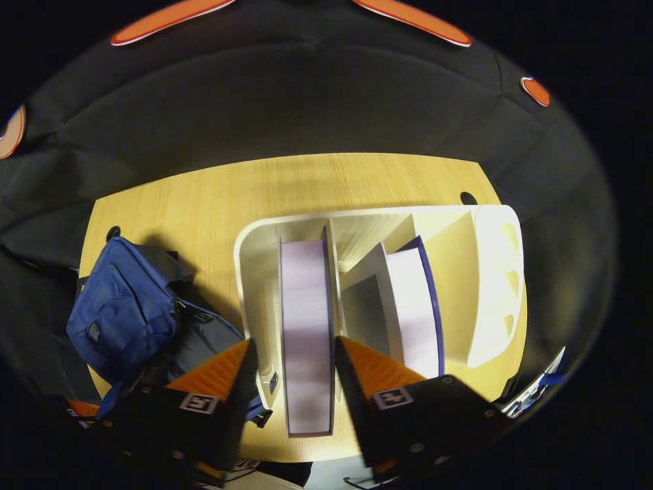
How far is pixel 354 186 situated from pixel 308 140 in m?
0.131

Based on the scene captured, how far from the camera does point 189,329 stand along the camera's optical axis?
264 millimetres

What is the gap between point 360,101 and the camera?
0.810ft

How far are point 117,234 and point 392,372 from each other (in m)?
0.573

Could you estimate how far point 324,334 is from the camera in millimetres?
130

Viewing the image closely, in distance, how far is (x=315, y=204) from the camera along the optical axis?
1.281 feet

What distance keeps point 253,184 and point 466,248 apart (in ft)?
1.227

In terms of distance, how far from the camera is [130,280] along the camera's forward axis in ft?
0.709

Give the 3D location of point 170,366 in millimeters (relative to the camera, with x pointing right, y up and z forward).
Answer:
(-237, -223, 229)

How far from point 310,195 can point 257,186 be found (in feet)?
0.340

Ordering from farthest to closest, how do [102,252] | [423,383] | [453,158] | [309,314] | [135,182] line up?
[453,158] → [135,182] → [102,252] → [309,314] → [423,383]

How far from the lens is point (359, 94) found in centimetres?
23.1

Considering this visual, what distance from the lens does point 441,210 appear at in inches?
8.24

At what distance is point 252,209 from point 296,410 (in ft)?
1.166

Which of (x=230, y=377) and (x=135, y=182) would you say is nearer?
(x=230, y=377)

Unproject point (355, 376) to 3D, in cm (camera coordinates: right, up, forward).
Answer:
(1.8, -7.2, 9.0)

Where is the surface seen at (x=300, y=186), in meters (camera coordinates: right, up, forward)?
(-0.047, 0.126, 0.398)

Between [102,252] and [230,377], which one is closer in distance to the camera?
[230,377]

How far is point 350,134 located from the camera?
13.39 inches

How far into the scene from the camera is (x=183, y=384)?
0.218ft

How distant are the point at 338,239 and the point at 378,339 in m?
0.128

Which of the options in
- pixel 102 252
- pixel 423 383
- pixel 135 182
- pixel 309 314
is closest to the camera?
pixel 423 383

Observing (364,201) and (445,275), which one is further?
(364,201)
